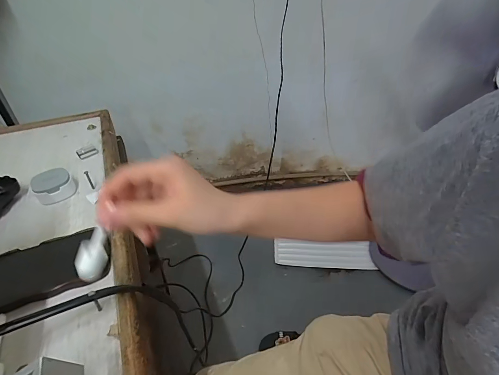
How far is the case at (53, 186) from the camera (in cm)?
45.1
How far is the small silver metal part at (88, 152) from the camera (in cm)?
53.2
